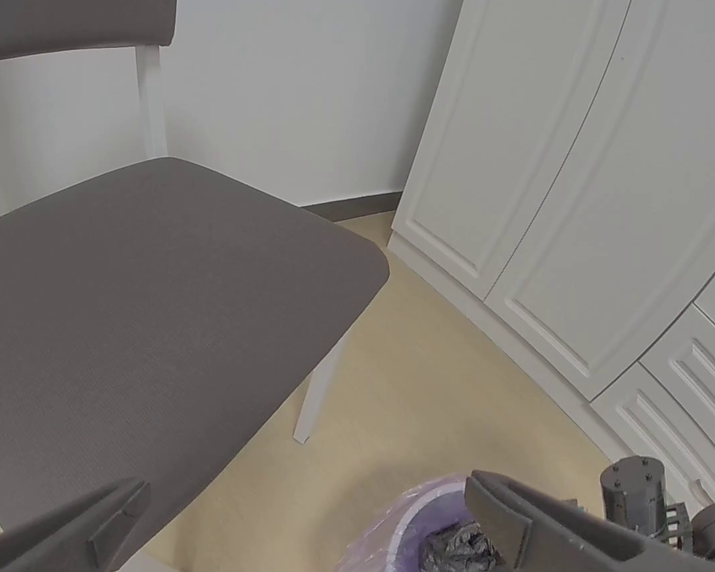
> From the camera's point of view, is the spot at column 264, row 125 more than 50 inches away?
No.
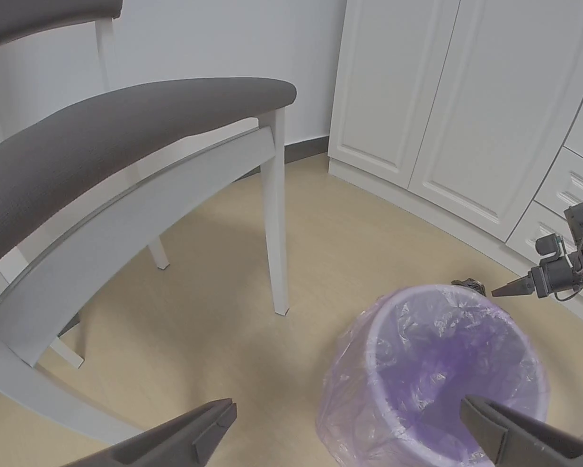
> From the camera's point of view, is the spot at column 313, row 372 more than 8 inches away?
Yes.
